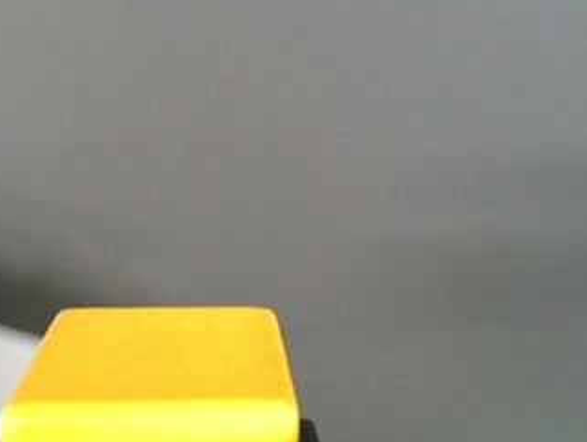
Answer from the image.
the depth at point (59, 337) (inches)?
Answer: Approx. 5.6 inches
From the camera, how far is point (458, 408) (inches)?
Answer: Approx. 20.8 inches
What's the range from the camera to point (404, 117) (inches)?
Answer: Approx. 18.2 inches
which one is more distant point (39, 426) or point (362, 115)
Answer: Point (362, 115)
What's the depth of point (297, 375) in this frame (inches)?
Answer: Approx. 19.8 inches
